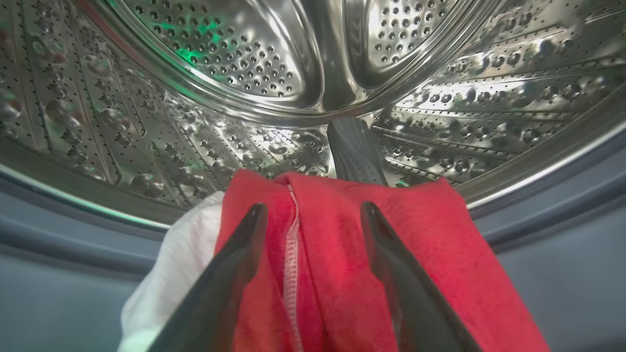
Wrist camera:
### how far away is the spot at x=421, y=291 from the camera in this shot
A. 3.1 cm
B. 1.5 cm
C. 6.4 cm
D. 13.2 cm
C

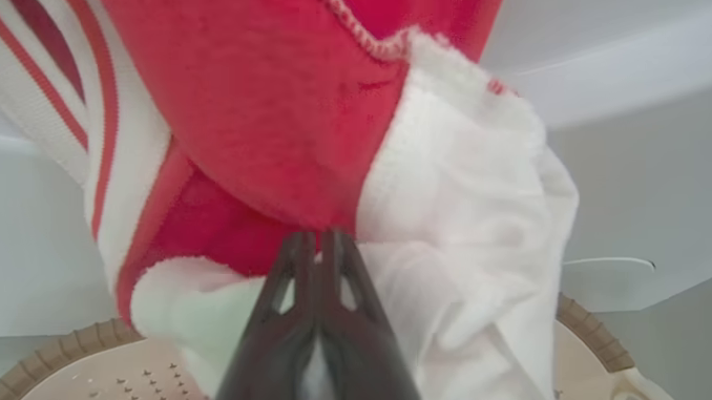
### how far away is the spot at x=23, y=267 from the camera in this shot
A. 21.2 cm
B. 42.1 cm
A

